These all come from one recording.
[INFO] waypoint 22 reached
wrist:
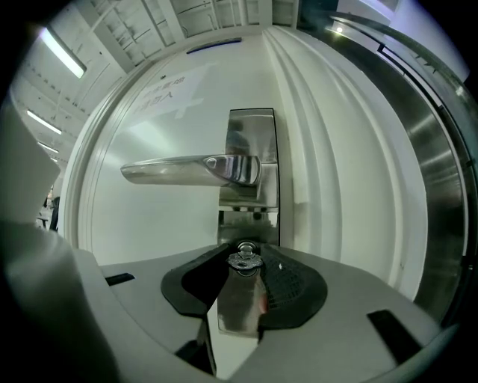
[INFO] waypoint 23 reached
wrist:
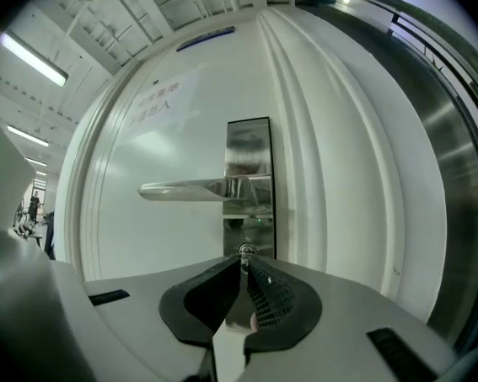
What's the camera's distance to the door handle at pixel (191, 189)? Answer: 11.5 centimeters
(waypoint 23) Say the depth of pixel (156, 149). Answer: 24.1 centimeters
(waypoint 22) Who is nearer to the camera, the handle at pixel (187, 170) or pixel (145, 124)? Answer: the handle at pixel (187, 170)
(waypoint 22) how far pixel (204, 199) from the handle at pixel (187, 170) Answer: 7.0 centimeters
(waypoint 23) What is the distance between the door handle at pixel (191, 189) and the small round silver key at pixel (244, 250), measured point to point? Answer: 9.3 centimeters
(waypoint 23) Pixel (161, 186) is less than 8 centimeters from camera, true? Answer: no
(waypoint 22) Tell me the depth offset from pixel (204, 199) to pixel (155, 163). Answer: -5.9 centimeters
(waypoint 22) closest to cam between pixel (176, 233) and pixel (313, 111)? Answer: pixel (313, 111)
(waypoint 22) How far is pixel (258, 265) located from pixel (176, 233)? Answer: 11.0 centimeters
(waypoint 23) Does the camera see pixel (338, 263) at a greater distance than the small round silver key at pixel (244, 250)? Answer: no
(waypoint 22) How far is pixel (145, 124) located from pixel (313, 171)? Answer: 34.6 centimeters
